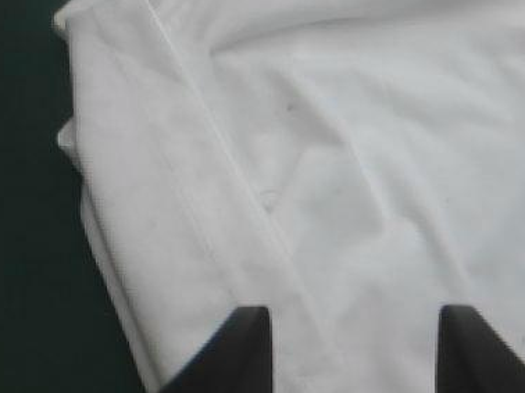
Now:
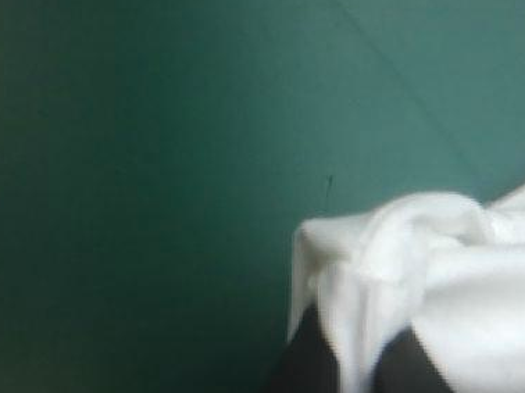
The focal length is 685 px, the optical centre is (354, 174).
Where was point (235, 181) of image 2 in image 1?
out of view
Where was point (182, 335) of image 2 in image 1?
[11, 82]
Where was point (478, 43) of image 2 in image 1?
out of view
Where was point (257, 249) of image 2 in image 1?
[51, 30]
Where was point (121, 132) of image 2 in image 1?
out of view
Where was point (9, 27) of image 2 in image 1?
out of view
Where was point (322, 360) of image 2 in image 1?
on the gripper
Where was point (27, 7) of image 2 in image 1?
out of view
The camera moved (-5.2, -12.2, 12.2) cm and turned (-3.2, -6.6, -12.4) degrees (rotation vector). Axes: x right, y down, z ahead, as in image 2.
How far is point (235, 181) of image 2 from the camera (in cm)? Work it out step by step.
Same point in image 1: out of view, so can't triangulate
Depth by eye: about 18.7 cm
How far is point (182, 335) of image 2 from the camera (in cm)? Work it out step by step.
Same point in image 1: (11, 82)
Lens distortion: small
Without the rotation = (11, 82) rotated by (3.2, 6.6, 12.4) degrees = (131, -13)
Parallax in y = -13 - 335 = -348 px
Pixels from centre = -13 - 174 = -187 px
Depth = (focal length * move down - pixels from centre * move ahead) / parallax = (685 * (-12.2) - (-187) * 12.2) / (-348) = (-8357 - (-2281.4)) / (-348) = -6075.6 / (-348) = 17.5 cm
